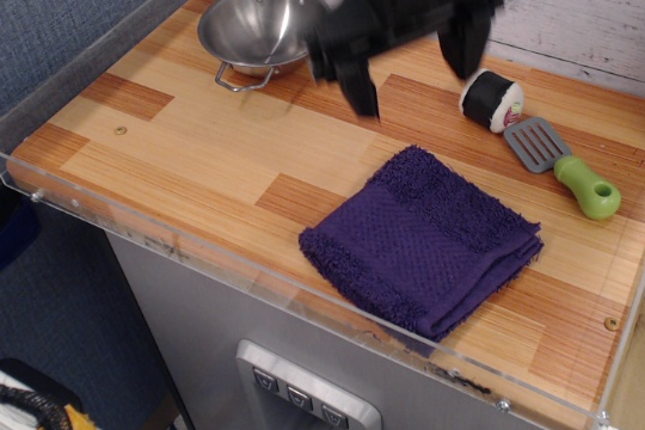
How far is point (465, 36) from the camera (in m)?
0.362
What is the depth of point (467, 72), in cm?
38.4
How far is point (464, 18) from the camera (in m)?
0.357
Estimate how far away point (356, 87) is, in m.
0.354
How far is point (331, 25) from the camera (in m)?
0.340
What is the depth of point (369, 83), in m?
0.356
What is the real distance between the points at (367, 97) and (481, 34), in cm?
6.5
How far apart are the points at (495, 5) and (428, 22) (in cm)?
3.6
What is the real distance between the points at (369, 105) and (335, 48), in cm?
3.9
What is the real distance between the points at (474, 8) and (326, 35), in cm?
7.5
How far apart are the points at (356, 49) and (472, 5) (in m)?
0.061
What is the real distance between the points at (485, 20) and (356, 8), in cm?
6.4
